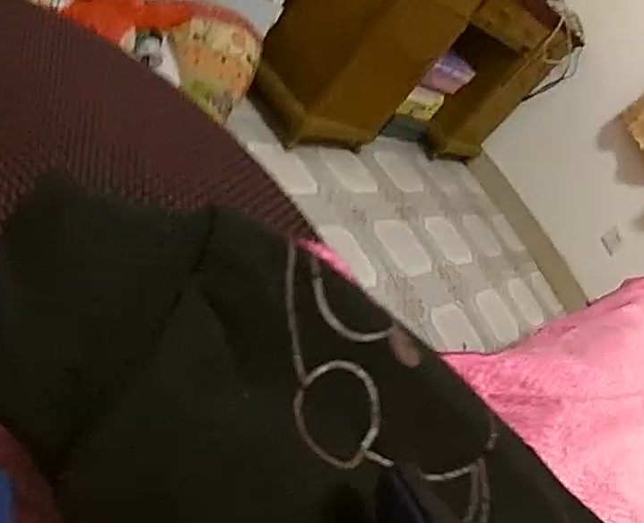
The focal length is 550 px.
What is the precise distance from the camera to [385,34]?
1.237 meters

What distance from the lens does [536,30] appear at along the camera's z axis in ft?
5.094

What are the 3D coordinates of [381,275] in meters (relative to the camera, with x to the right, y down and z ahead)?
(0.142, 0.032, 1.303)

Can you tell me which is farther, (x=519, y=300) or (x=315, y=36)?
(x=519, y=300)

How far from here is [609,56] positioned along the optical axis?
1815mm

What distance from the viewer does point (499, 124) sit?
2.029 meters

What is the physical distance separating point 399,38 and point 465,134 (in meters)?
0.747

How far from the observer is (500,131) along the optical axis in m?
2.139

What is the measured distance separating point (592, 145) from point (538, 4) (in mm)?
701

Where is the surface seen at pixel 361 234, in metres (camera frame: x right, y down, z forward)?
(0.097, -0.066, 1.351)

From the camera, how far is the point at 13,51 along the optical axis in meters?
0.161

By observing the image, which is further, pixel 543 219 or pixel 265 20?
pixel 543 219

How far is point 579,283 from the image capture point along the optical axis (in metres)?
2.010

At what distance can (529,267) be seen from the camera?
2.001m

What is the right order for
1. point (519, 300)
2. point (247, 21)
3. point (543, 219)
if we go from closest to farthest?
point (247, 21), point (519, 300), point (543, 219)

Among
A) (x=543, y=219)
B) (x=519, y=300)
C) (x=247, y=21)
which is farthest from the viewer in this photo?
(x=543, y=219)

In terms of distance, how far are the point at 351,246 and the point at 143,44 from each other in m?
0.670

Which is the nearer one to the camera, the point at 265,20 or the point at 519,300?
the point at 265,20

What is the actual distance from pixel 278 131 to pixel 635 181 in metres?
1.378

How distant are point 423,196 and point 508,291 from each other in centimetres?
41.1

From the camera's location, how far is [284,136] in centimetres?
141.4

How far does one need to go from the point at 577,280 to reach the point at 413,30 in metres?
1.241

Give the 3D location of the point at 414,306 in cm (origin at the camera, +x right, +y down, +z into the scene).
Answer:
(22.7, 10.4, 132.1)
